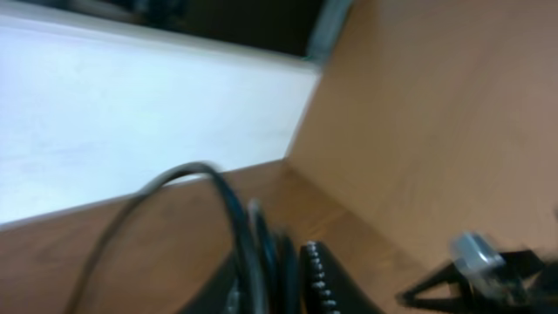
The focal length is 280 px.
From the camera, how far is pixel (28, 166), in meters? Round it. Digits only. 0.49
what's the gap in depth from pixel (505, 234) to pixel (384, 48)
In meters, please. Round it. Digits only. 0.13
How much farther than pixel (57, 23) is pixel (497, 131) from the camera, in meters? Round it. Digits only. 0.30
